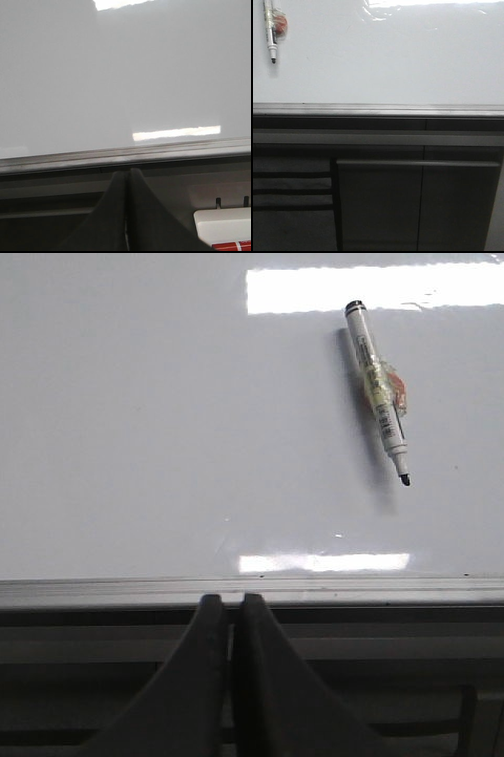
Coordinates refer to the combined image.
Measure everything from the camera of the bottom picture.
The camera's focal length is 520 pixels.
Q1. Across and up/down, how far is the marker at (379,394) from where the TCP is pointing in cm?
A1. Right by 10.3cm, up by 0.5cm

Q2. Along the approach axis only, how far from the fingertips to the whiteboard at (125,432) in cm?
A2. 25.5cm

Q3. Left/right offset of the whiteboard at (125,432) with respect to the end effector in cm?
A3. Left by 7.0cm

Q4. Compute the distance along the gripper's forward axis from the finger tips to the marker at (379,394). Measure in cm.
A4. 25.0cm

